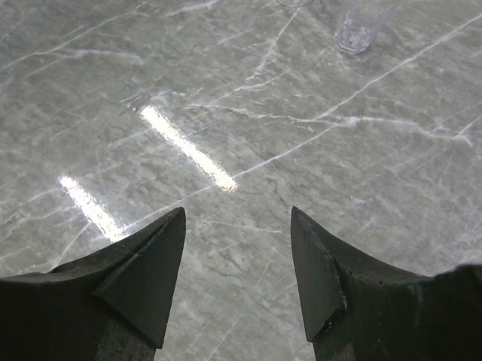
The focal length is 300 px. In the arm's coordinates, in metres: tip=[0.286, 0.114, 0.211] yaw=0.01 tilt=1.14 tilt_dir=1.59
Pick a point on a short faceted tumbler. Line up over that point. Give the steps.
Short faceted tumbler: at (362, 18)
Going straight down, the gripper lands at: (247, 240)
Gap right in the image ≈ 0.161 m
Gap up in the image ≈ 0.307 m
Image right, in the arm's axes = (cos(yaw), sin(yaw)) = (cos(0.01), sin(0.01)) = (1.000, 0.010)
Image up, in the arm's axes = (-sin(yaw), cos(yaw)) = (-0.010, 1.000)
Move = gap right · image right + gap up · image up = 0.161 · (1.000, 0.010) + 0.307 · (-0.010, 1.000) = (0.158, 0.309) m
New position = tip + move = (0.286, 0.114) + (0.158, 0.309) = (0.444, 0.423) m
Length of the move = √(0.158² + 0.309²) = 0.347 m
Already lined up (within 0.02 m)? 0.347 ≥ 0.02, so no
